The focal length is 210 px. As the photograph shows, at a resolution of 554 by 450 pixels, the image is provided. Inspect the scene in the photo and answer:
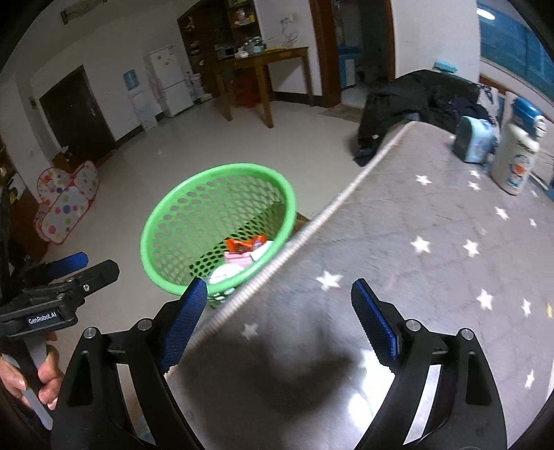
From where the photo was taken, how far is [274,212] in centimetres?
41.8

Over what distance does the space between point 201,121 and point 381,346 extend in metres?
3.181

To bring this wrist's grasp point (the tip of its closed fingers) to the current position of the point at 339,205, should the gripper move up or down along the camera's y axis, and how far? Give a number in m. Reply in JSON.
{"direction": "up", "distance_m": 0.060}

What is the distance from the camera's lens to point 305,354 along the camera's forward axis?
6.07 inches

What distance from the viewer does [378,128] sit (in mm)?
1051

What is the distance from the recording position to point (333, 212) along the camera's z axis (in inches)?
9.97

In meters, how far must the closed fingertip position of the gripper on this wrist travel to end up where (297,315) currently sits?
0.069

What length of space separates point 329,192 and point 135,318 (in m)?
1.335

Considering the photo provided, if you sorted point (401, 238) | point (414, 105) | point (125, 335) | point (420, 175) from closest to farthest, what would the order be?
point (125, 335) → point (401, 238) → point (420, 175) → point (414, 105)

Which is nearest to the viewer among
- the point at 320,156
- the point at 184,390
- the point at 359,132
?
the point at 184,390

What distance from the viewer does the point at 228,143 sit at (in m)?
1.921

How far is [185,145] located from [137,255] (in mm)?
1469

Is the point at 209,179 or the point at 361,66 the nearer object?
the point at 209,179

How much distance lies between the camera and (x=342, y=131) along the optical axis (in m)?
1.723

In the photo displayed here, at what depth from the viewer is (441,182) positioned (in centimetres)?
25.3

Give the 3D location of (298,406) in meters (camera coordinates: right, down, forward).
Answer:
(0.016, 0.147, 0.124)

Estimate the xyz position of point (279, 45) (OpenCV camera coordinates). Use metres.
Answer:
(0.008, -2.087, 1.840)

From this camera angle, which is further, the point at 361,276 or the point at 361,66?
the point at 361,66

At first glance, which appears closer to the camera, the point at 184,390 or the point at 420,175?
the point at 184,390

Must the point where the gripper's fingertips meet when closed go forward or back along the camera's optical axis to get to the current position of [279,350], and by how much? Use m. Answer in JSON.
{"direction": "forward", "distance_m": 0.031}

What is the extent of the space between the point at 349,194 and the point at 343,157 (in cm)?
132.5

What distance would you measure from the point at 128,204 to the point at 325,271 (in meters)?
2.027

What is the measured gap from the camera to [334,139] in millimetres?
1652

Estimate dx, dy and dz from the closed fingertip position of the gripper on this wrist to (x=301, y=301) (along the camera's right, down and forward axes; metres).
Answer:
(0.019, 0.035, 0.058)

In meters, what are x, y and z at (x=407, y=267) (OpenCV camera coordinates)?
(0.130, 0.045, 0.186)

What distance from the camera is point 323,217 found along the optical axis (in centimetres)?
24.9
